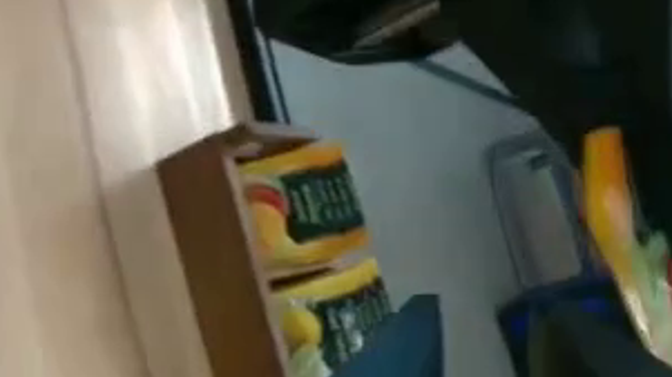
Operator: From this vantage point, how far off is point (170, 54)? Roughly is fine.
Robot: I'd say 0.47 meters.
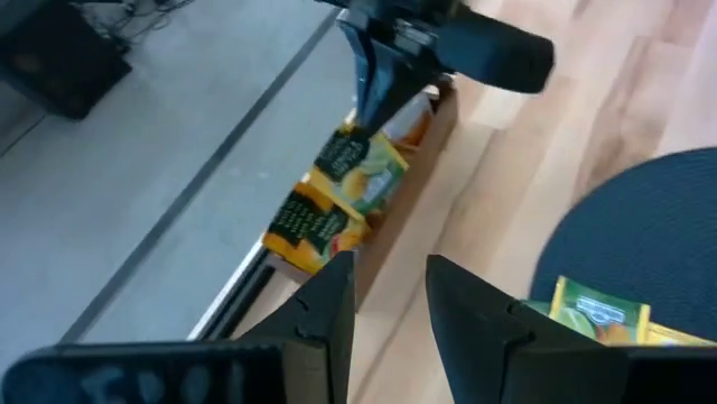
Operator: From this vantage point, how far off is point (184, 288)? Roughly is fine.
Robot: I'd say 1.37 meters.
